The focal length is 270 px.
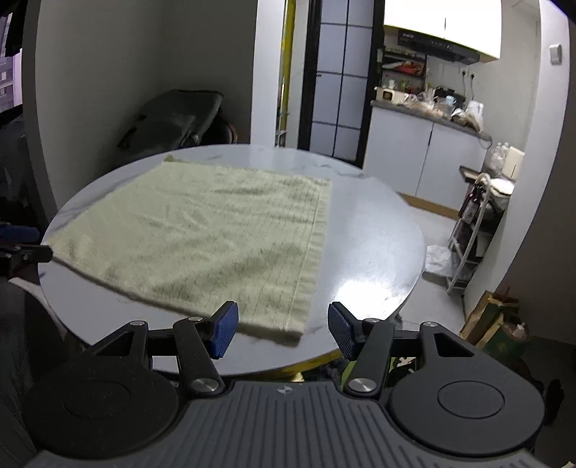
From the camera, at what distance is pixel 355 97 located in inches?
88.45

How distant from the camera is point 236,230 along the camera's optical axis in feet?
0.97

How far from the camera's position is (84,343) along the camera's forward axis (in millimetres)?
158

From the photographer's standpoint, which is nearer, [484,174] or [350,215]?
[350,215]

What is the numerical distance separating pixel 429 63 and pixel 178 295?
8.654 feet

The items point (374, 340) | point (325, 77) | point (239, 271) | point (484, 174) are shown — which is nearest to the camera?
point (374, 340)

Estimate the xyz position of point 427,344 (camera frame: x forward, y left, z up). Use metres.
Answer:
(0.071, -0.044, -0.031)

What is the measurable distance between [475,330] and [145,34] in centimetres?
191.2

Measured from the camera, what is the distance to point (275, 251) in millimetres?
270

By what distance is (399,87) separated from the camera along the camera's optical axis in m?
1.88

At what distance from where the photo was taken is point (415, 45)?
5.162 feet

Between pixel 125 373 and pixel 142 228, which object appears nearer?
pixel 125 373

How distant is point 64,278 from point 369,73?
2662mm

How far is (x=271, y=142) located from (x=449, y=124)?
4.608ft

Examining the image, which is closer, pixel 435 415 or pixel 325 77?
pixel 435 415

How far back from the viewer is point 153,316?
0.19m

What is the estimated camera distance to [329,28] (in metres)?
1.93

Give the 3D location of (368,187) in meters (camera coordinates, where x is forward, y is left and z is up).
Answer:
(0.448, -0.146, 0.099)

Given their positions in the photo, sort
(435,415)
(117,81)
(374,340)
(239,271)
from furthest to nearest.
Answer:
(117,81)
(239,271)
(374,340)
(435,415)

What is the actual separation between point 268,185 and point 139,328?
0.34 m

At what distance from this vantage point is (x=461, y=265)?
1162mm

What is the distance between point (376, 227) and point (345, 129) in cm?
245.8

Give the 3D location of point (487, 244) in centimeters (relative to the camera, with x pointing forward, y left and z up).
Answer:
(104.8, -100.4, -0.2)
